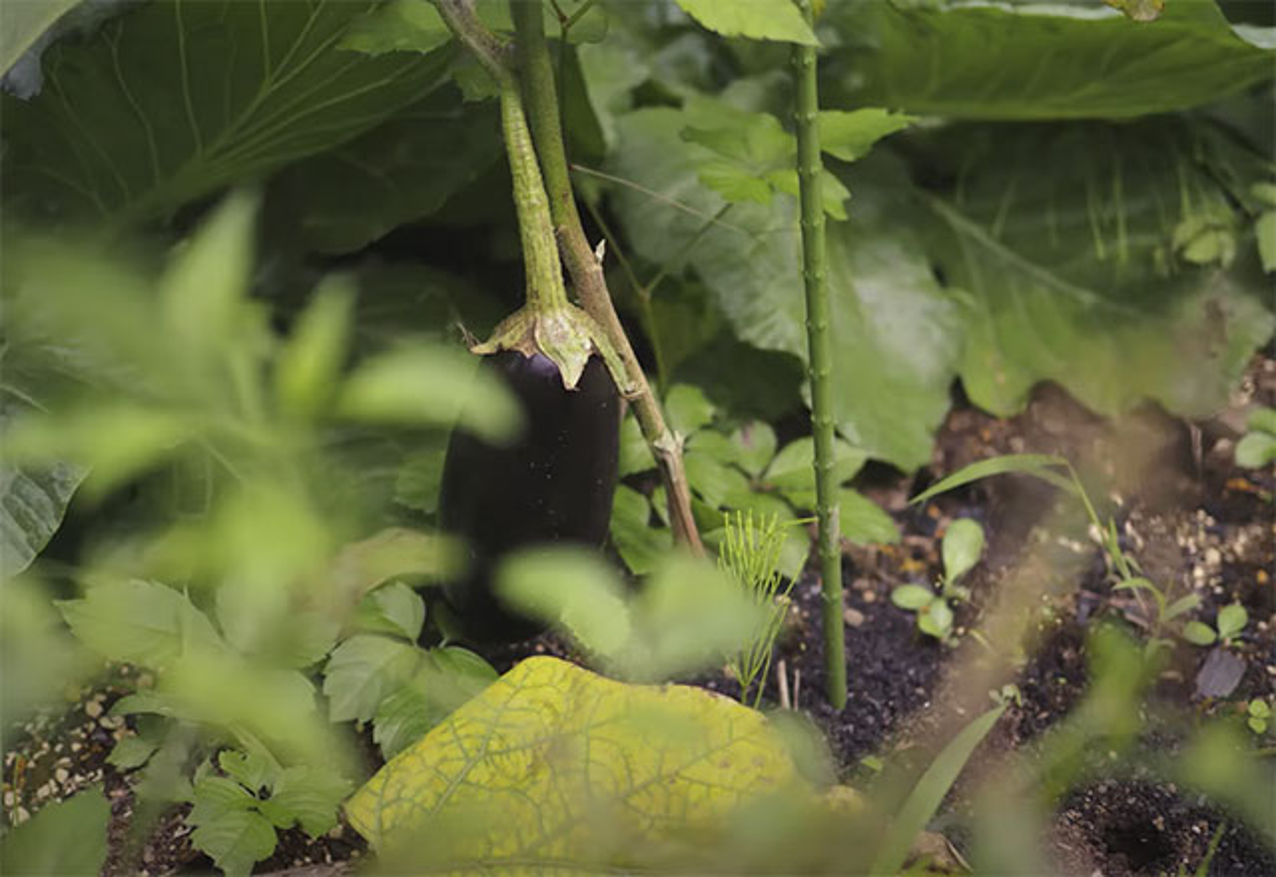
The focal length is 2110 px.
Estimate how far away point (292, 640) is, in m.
0.917
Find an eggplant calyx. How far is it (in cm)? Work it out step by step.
Pixel: (559, 341)
Edges: (497, 325), (637, 389)
Apparent size = sqrt((637 - 497)^2 + (389 - 325)^2) = 154 px
Real size ≈ 6.4 cm
Distance from the camera = focal length * real size / apparent size = 2110 * 6.4 / 154 = 87.7 cm
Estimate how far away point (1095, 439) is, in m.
1.241
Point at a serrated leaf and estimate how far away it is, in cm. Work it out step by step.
Pixel: (569, 774)
Edges: (345, 810), (780, 742)
Apparent size = sqrt((780 - 345)^2 + (810 - 742)^2) = 440 px
Real size ≈ 18.1 cm
Distance from the camera = focal length * real size / apparent size = 2110 * 18.1 / 440 = 86.8 cm
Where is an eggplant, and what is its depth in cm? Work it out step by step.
Pixel: (529, 483)
Edges: (465, 636), (591, 357)
Apparent size = sqrt((591 - 465)^2 + (636 - 357)^2) = 306 px
Real size ≈ 13.8 cm
Distance from the camera = focal length * real size / apparent size = 2110 * 13.8 / 306 = 95.2 cm
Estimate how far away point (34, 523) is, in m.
0.955
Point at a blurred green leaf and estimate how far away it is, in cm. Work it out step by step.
Pixel: (776, 292)
Edges: (617, 128), (948, 387)
Apparent size = sqrt((948 - 617)^2 + (387 - 128)^2) = 420 px
Real size ≈ 23.9 cm
Distance from the camera = focal length * real size / apparent size = 2110 * 23.9 / 420 = 120.1 cm
